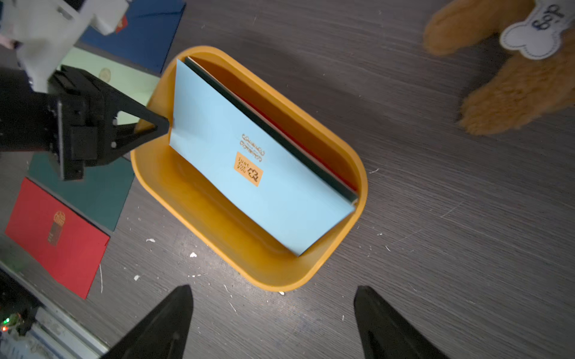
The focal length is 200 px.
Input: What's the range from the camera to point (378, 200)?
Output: Looks like 10 inches.
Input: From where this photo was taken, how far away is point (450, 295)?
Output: Roughly 9 inches.
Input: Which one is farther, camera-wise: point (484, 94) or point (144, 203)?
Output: Probably point (144, 203).
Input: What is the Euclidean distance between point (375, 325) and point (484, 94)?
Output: Straight line: 10 inches.
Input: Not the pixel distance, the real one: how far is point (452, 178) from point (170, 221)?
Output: Just about 15 inches.
